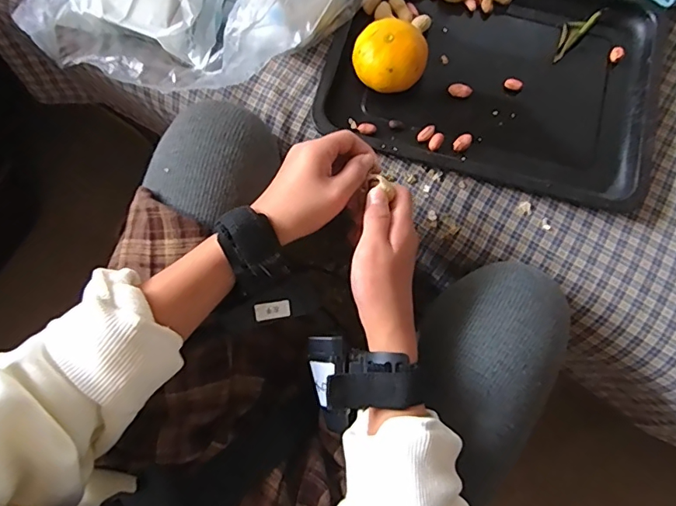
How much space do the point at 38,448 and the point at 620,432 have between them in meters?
0.81

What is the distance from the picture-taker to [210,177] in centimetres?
35.5

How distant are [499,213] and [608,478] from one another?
0.59m

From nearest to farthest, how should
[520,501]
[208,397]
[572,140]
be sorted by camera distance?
[208,397] → [572,140] → [520,501]

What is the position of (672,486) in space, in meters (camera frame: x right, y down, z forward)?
(0.519, 0.362, 0.738)

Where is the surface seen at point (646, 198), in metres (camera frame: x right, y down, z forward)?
(0.282, -0.050, 0.423)

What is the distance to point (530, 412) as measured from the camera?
1.137 ft

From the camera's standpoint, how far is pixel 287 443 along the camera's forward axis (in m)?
0.37

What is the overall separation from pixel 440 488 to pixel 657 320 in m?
0.26

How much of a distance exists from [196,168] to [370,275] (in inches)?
5.99

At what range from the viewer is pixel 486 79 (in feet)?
1.44

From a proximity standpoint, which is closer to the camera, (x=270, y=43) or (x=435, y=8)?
(x=270, y=43)

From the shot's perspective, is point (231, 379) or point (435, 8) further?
point (435, 8)

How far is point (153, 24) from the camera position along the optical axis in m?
0.41

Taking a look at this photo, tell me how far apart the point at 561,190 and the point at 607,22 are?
193 millimetres

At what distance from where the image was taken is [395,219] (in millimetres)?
330

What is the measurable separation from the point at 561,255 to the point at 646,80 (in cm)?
19.2

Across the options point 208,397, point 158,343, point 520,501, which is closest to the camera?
point 158,343

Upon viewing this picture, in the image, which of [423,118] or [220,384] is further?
[423,118]

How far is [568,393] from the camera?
30.69 inches

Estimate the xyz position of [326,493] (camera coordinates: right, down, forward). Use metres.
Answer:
(-0.007, 0.164, 0.334)

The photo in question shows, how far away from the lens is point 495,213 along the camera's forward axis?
0.42 meters

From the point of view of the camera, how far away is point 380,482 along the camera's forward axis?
0.29m
